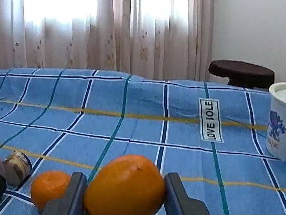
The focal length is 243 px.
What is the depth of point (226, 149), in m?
0.336
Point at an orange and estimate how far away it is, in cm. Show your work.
Location: (124, 190)
Edges: (86, 212), (161, 174)
Size in the image = √((161 − 86)² + (212 − 174)²) = 84 px
Real size ≈ 3.8 cm
Distance = focal length × real size / size in the image = 243 × 3.8 / 84 = 11.0 cm
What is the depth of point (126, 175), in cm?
10.3
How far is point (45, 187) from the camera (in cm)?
21.2
